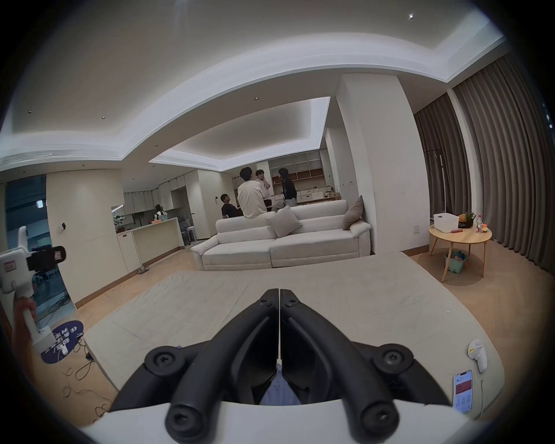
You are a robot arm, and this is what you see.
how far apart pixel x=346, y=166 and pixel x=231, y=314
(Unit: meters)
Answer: 3.70 metres
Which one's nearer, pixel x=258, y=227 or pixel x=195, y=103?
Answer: pixel x=195, y=103
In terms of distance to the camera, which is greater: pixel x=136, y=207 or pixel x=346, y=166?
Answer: pixel x=136, y=207
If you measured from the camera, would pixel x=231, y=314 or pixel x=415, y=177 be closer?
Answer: pixel x=231, y=314
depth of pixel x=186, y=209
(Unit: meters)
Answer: 5.72 metres
